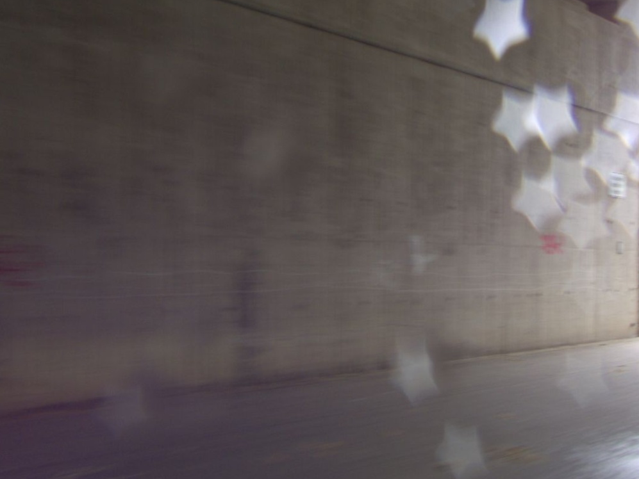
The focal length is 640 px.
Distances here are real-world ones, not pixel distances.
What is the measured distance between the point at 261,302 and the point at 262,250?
54 cm

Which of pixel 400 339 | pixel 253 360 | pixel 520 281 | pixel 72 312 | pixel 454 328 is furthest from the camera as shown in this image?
pixel 520 281

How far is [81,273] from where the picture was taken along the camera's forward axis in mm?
5765

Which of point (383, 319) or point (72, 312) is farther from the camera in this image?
point (383, 319)

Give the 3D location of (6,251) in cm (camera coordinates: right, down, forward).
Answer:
(-258, 10, 541)

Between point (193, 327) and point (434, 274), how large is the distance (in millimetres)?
3543

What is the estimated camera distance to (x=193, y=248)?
6410mm

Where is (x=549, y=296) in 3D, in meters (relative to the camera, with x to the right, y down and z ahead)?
(3.73, 0.89, 10.10)

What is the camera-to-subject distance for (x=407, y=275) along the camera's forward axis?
822 cm

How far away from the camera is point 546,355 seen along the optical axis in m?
9.05

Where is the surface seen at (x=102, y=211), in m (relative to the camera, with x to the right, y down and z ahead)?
(-1.96, -0.24, 5.89)

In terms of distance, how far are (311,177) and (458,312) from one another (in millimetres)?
2998

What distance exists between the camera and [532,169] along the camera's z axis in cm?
983

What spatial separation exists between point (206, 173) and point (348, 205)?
186 cm

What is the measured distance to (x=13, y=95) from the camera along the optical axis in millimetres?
5473

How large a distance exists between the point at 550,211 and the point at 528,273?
112cm

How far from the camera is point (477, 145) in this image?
904 cm

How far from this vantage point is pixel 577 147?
10.6 meters

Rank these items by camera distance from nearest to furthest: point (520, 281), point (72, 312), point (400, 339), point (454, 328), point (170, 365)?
point (72, 312) < point (170, 365) < point (400, 339) < point (454, 328) < point (520, 281)

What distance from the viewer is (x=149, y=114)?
6176mm

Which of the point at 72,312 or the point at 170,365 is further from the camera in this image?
the point at 170,365

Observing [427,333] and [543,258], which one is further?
[543,258]

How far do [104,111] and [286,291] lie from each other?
8.40 ft
